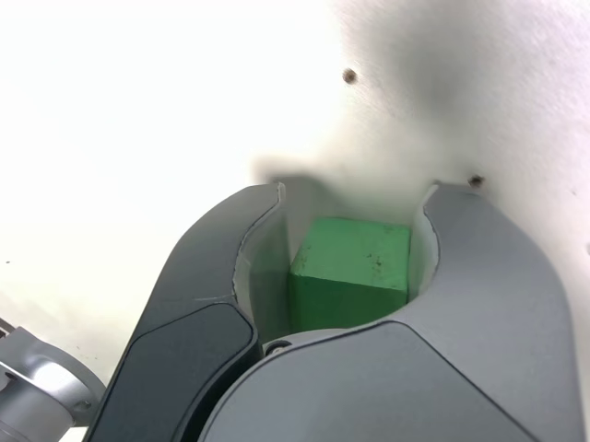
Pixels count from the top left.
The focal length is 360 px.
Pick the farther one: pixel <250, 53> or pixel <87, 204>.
pixel <87, 204>

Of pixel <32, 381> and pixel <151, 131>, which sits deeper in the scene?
pixel <32, 381>

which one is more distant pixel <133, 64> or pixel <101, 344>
pixel <101, 344>

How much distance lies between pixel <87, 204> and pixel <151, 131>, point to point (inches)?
2.8 inches

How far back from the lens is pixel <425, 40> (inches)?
4.4 inches

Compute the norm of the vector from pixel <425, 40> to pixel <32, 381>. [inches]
14.3 inches

